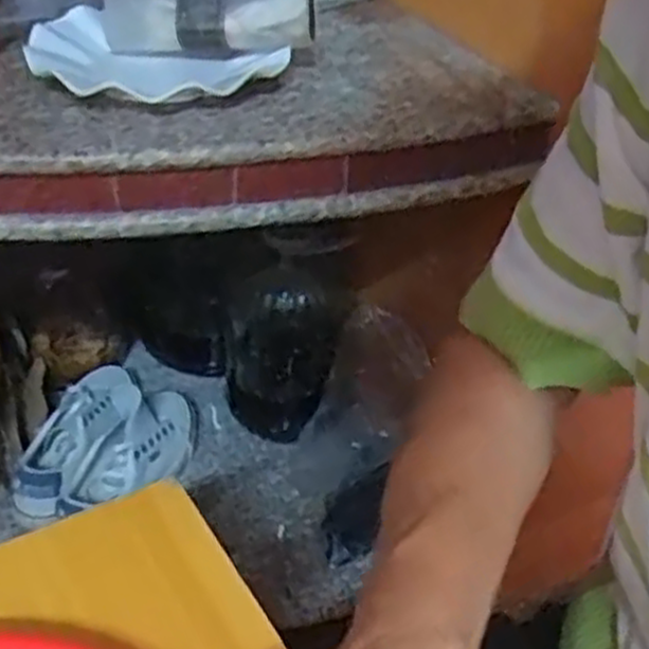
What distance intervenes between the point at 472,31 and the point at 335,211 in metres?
0.247

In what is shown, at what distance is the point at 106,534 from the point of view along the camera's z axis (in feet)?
1.281

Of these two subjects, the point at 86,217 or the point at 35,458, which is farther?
the point at 35,458

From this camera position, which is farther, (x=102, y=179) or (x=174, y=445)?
(x=174, y=445)

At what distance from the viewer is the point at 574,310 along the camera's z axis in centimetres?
34.3

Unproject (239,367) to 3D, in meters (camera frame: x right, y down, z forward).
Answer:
(-0.102, 0.052, 1.014)

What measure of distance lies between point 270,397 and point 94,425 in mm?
205

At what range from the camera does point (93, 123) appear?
0.527 m

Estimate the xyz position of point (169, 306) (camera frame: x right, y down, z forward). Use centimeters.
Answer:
(-19.5, -2.3, 105.6)

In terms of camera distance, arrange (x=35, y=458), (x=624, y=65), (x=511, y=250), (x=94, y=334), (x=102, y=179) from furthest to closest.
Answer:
(x=94, y=334) > (x=35, y=458) > (x=102, y=179) > (x=511, y=250) > (x=624, y=65)

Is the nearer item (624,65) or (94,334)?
(624,65)

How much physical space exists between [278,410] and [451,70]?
0.496m

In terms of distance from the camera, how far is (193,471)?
0.954m

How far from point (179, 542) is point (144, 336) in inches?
27.80

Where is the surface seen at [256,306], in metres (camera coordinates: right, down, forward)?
(-0.076, -0.020, 0.939)

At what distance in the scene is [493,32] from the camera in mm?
687

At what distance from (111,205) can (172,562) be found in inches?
9.51

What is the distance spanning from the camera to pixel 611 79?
28.7 cm

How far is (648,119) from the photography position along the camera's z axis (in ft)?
0.920

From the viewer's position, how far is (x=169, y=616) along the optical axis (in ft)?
1.155

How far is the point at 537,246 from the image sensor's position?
1.114 ft

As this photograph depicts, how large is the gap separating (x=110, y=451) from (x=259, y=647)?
61.5 cm

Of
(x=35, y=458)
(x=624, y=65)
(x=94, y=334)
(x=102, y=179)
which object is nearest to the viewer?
(x=624, y=65)
